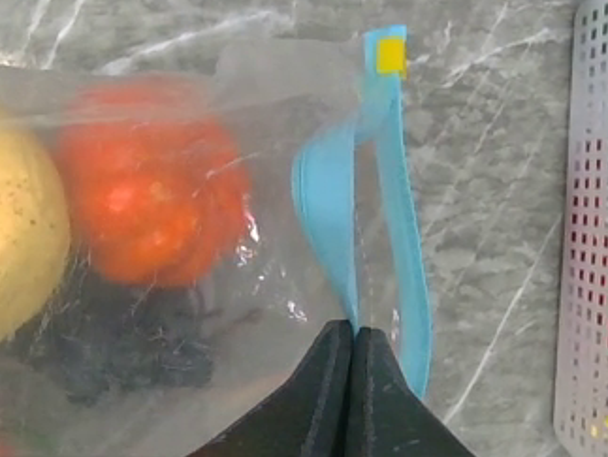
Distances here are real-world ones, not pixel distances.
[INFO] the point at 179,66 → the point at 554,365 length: 28.2 centimeters.
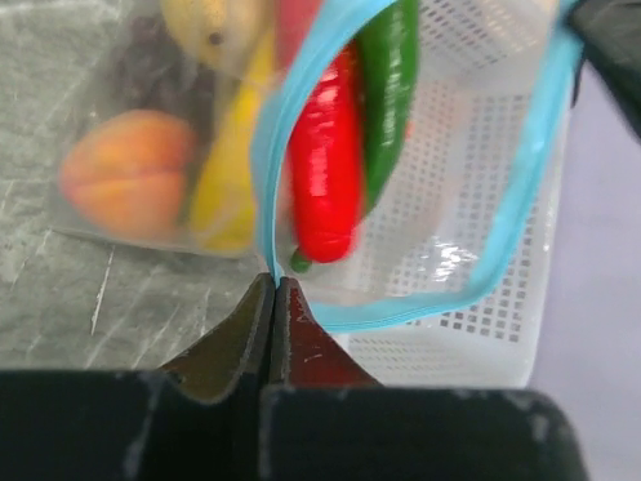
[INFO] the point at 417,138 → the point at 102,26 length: 30.9 centimeters.
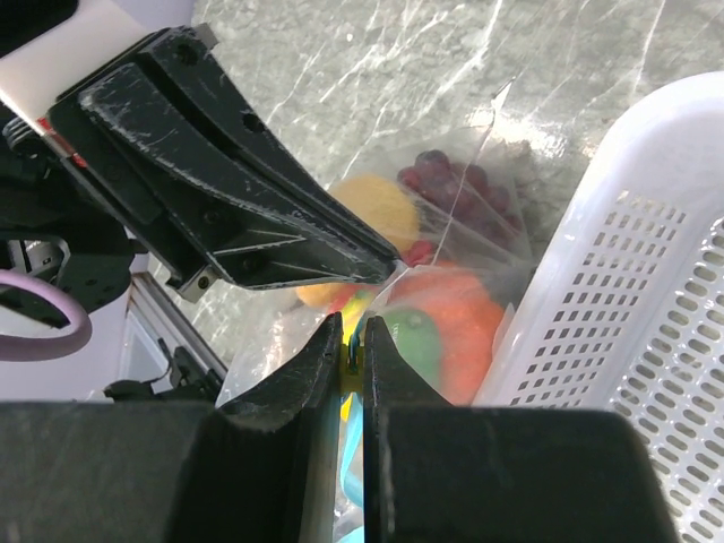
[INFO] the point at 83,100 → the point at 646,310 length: 29.1 centimeters.
